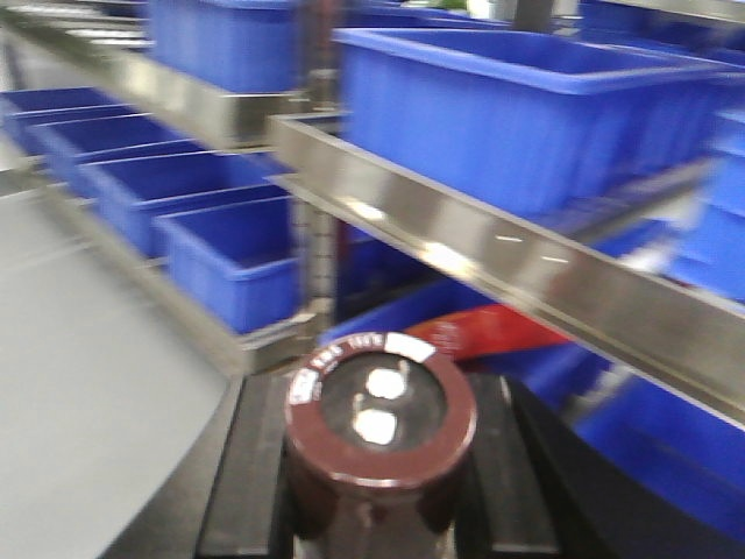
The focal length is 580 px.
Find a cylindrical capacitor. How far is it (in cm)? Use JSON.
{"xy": [381, 408], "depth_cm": 9.7}
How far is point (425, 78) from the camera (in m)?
0.691
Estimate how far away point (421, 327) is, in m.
1.263
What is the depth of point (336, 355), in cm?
10.5
